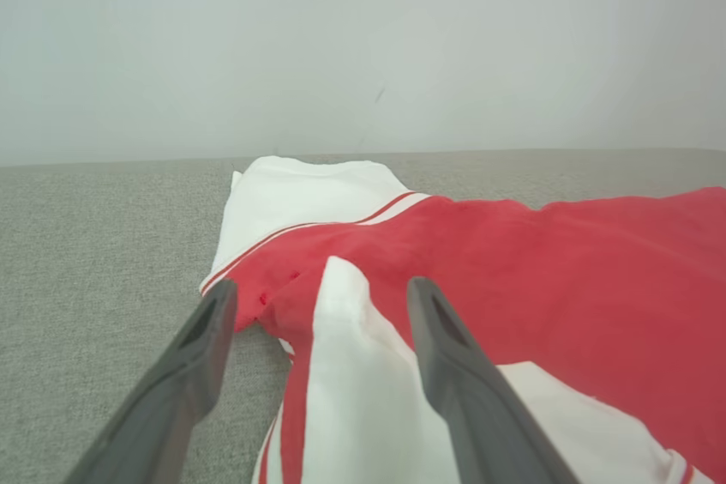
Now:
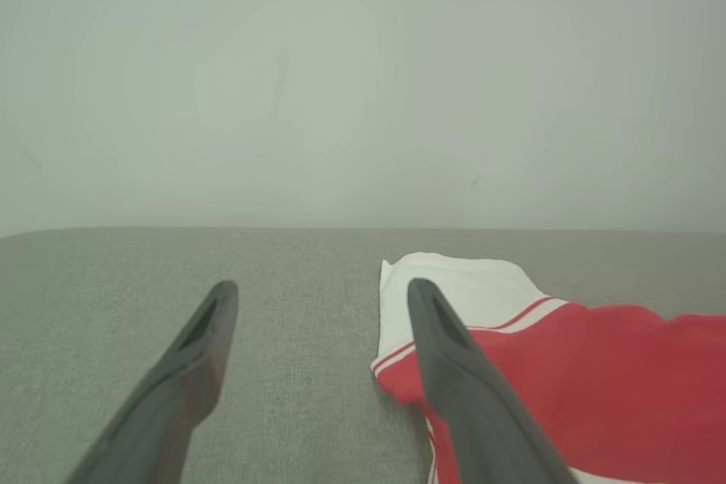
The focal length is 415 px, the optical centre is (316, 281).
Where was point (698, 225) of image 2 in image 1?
[607, 148]
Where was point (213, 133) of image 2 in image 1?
[21, 31]
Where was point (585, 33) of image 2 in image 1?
out of view
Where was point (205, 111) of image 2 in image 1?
out of view
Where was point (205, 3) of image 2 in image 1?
out of view
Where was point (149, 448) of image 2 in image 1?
on the gripper
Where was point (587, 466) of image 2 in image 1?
out of view
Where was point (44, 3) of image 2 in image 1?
out of view
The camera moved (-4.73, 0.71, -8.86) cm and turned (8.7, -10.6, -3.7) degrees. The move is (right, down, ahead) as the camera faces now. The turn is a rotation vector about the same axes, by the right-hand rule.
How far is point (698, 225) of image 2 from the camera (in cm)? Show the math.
Match in image 1: (607, 148)
Lens distortion: too large to triangulate
Depth by eye ≈ 63.3 cm
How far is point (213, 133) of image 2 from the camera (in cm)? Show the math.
Match in image 1: (21, 31)
Lens distortion: too large to triangulate
Depth by eye ≈ 50.9 cm
